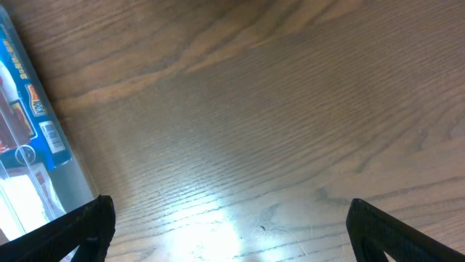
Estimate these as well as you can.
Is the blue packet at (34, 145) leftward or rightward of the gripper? Left.
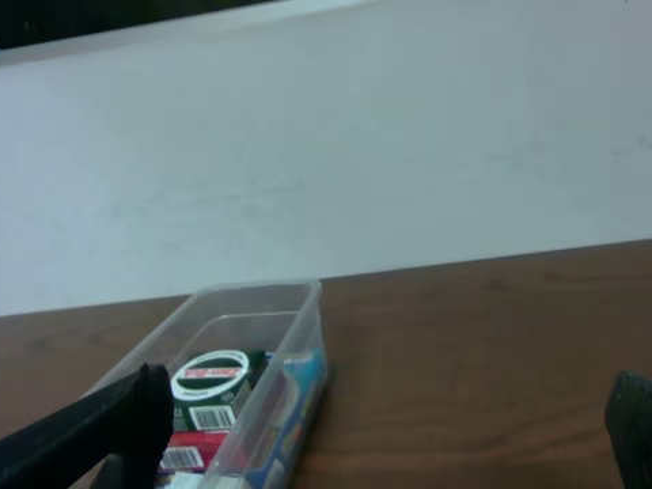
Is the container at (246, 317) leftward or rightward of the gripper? Left.
